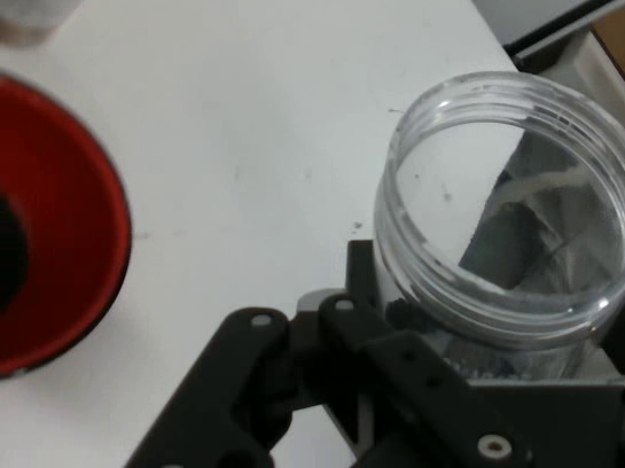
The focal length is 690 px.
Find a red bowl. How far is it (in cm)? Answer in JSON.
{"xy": [57, 240], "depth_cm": 37.7}
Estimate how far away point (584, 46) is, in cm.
127.6
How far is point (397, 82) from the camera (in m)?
0.68
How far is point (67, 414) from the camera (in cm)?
37.5
